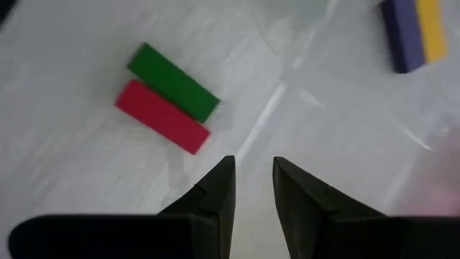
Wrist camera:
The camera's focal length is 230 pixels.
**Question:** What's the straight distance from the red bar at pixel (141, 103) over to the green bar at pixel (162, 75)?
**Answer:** Approx. 27 millimeters

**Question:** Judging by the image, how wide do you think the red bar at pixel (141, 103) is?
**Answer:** Approx. 25 millimeters

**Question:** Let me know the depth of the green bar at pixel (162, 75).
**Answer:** Approx. 186 millimeters

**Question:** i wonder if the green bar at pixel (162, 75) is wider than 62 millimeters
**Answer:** Nope

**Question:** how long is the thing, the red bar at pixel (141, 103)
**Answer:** Approx. 75 millimeters

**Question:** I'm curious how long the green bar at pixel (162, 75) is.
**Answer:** Approx. 74 millimeters

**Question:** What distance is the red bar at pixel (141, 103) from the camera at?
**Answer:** Approx. 185 millimeters

